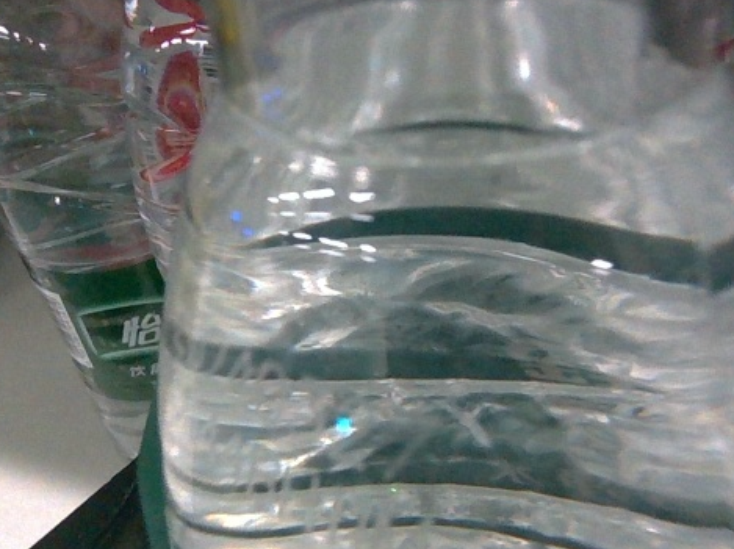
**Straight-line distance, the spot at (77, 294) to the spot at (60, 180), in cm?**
around 3.7 centimetres

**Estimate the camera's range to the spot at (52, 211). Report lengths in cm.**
around 17.1 centimetres

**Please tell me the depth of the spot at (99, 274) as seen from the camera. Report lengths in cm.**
around 17.9 centimetres

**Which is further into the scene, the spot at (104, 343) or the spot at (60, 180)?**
the spot at (104, 343)

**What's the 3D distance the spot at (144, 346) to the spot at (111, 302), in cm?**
around 1.8 centimetres

